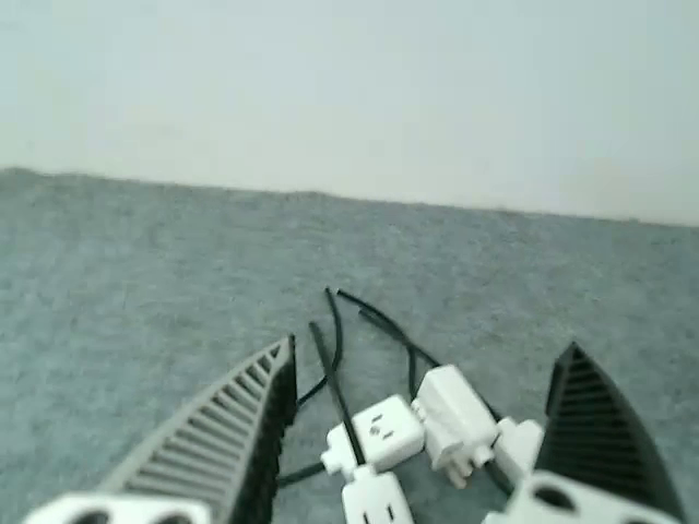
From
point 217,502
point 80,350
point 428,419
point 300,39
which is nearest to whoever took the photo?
point 217,502

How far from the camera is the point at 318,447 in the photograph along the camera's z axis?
0.330m

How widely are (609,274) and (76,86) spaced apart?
600 millimetres

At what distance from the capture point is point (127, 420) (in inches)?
13.86

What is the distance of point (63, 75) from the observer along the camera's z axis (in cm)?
54.5

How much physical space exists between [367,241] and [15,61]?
0.438 meters

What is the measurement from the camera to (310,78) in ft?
1.671

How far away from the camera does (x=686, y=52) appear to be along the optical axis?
1.432 feet

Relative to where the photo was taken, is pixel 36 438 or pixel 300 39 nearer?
pixel 36 438

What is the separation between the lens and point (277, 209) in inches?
21.82

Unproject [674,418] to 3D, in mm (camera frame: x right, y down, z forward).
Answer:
(250, 117, 376)

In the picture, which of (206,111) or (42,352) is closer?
(42,352)

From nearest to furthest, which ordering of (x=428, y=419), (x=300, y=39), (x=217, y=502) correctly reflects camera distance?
(x=217, y=502) < (x=428, y=419) < (x=300, y=39)

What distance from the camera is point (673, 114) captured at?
48.0cm

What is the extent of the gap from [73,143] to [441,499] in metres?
0.571

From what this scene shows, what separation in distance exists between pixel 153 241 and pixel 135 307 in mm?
96

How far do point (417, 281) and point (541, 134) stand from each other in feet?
0.679

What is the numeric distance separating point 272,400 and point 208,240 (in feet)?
1.417

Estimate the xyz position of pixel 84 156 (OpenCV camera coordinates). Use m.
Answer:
(-0.324, -0.135, 0.612)

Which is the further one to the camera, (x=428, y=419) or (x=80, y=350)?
(x=80, y=350)

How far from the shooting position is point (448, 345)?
0.416 m

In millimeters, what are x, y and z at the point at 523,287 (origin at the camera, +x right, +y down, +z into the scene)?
(167, 21, 465)

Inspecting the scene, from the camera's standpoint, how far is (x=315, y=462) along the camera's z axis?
322 millimetres
